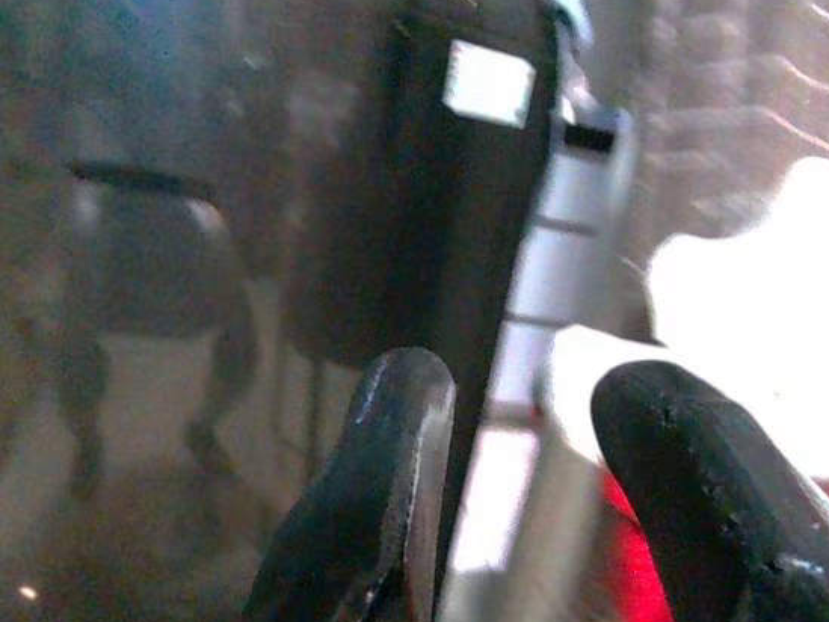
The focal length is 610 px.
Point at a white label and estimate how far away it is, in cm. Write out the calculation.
Pixel: (488, 82)
Endpoints: (446, 75), (531, 93)
Apparent size = sqrt((531 - 446)^2 + (93 - 75)^2) = 87 px
Physical size ≈ 6.8 cm
Distance = focal length * physical size / apparent size = 610 * 6.8 / 87 = 47.7 cm
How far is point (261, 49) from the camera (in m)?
0.422
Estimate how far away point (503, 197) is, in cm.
51.7
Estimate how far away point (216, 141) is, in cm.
43.5
